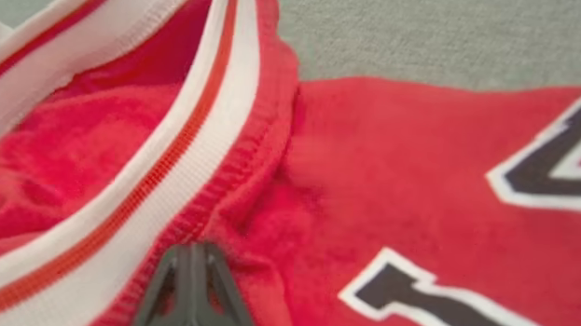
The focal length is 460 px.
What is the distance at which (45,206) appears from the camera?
115 mm

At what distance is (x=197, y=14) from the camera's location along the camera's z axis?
14.1 centimetres

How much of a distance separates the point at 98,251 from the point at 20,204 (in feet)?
0.127

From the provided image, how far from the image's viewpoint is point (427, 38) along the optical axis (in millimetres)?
202

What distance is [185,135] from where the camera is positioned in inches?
4.26

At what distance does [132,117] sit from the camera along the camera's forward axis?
0.138 metres

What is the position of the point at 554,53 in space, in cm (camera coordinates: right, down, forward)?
(8.7, -3.6, 18.6)

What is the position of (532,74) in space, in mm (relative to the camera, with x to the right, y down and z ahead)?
(77, -28, 178)

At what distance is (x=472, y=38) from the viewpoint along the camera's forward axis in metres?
0.199

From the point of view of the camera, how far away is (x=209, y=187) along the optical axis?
0.357 feet

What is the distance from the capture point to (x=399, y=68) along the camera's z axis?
0.189 metres

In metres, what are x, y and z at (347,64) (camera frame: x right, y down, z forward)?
(0.020, -0.037, 0.194)

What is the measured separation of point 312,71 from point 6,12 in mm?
268

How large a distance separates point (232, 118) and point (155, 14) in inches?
1.81

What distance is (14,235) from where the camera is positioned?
0.109 metres
